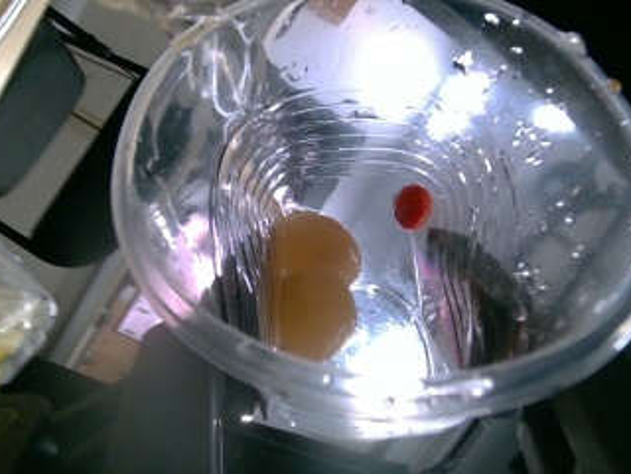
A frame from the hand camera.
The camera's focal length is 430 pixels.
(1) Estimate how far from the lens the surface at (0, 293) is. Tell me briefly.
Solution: Relative to the camera, the surface at (0, 293) sits at a depth of 0.253 m.
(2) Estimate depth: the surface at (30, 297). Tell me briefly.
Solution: The range from the camera to the surface at (30, 297) is 0.261 m.
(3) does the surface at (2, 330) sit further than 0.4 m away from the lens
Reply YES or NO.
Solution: NO
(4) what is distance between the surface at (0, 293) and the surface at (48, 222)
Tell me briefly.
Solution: Going straight from the surface at (0, 293) to the surface at (48, 222) covers 0.733 m.
